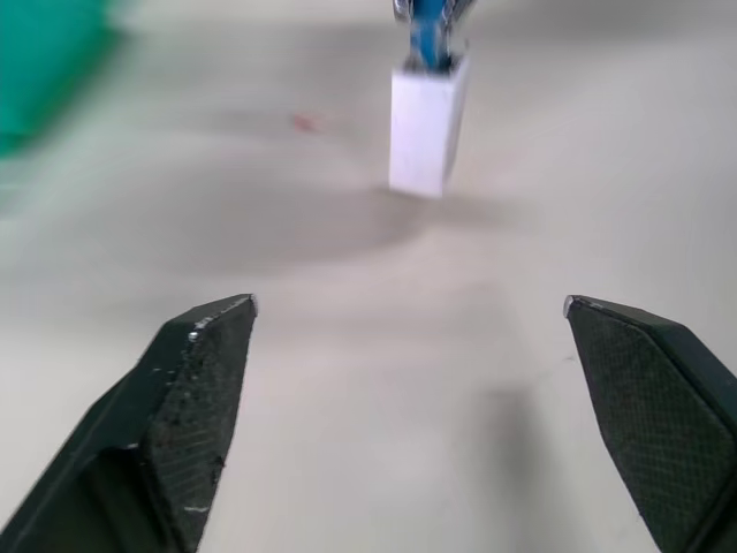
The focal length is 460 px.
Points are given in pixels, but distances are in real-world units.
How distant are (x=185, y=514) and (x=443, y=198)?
0.115 meters

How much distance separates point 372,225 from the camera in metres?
0.144

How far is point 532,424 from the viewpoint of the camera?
0.359 feet

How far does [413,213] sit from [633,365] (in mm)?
84

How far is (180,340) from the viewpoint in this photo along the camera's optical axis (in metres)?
0.071

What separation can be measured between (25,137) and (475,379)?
0.179 m

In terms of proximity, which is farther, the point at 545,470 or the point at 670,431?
the point at 545,470

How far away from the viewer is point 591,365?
9.0 centimetres

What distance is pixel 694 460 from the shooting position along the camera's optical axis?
0.205ft

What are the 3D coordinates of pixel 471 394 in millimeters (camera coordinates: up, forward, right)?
(-29, 114, 26)

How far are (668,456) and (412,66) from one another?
0.107m

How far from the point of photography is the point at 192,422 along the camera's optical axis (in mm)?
66

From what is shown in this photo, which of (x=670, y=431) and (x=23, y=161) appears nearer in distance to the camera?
(x=670, y=431)

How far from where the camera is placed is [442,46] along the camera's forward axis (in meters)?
0.115

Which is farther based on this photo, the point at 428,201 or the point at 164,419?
the point at 428,201

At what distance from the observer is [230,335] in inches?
3.27

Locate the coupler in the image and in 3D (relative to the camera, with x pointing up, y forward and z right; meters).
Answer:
(427, 137), at (0.041, 0.134, 0.017)

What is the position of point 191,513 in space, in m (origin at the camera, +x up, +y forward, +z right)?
(-0.034, 0.066, -0.026)
